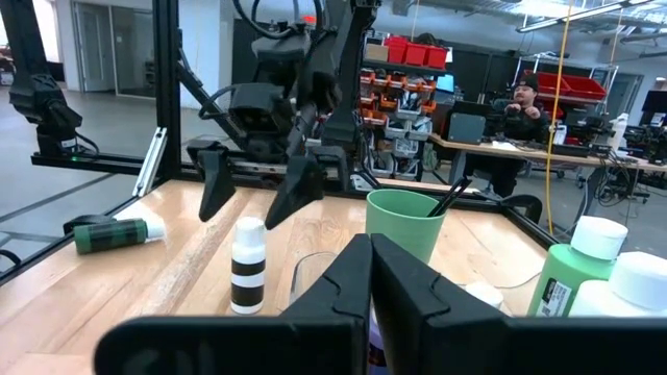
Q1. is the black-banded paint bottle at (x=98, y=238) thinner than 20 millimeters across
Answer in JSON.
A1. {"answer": false}

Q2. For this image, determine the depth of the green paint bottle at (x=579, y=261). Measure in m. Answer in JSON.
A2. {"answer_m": 0.233}

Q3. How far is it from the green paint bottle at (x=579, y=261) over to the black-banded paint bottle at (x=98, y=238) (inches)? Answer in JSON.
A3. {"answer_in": 19.6}

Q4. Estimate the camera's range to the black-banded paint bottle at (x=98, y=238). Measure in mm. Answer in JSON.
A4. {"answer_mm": 415}

